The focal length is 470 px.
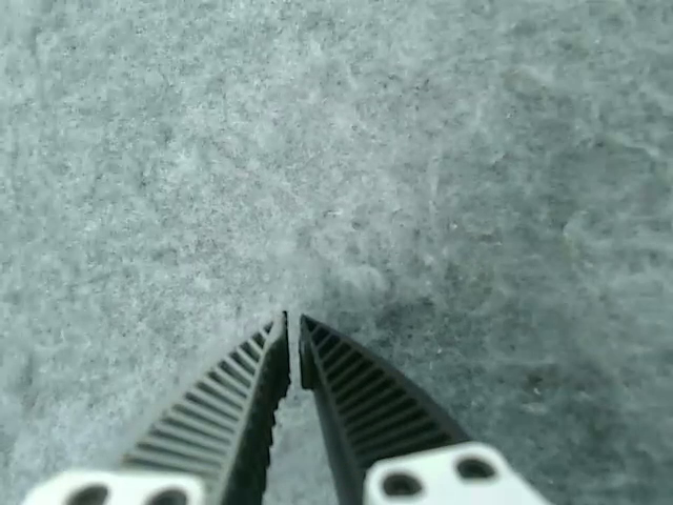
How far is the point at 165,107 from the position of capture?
18.3cm

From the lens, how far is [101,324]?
0.163 meters

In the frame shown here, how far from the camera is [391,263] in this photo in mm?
155

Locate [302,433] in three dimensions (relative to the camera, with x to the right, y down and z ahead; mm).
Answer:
(-10, 55, 145)

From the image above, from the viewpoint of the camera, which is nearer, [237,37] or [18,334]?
[18,334]

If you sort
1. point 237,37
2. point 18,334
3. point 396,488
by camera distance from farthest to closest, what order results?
1. point 237,37
2. point 18,334
3. point 396,488

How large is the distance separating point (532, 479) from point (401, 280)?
6.7 cm

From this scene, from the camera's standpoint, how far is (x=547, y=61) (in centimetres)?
16.6

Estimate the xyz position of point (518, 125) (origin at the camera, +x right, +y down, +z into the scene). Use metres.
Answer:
(0.062, -0.043, 0.162)

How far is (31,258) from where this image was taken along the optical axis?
0.173 meters

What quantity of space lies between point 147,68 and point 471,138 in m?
0.128

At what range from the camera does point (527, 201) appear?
0.155 meters

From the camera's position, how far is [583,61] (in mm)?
164

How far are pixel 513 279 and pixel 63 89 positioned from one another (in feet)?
0.608

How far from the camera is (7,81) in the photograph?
19.6cm

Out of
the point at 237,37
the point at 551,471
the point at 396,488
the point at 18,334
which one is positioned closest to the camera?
the point at 396,488

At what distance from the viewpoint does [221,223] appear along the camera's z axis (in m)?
0.167

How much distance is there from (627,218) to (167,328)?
0.152 m

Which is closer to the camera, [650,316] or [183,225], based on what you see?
[650,316]

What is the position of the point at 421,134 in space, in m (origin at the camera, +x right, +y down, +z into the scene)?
(0.030, -0.041, 0.165)

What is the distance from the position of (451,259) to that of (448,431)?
7.6 cm

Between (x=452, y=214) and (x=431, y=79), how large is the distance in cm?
5.1

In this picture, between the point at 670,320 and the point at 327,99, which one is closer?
the point at 670,320
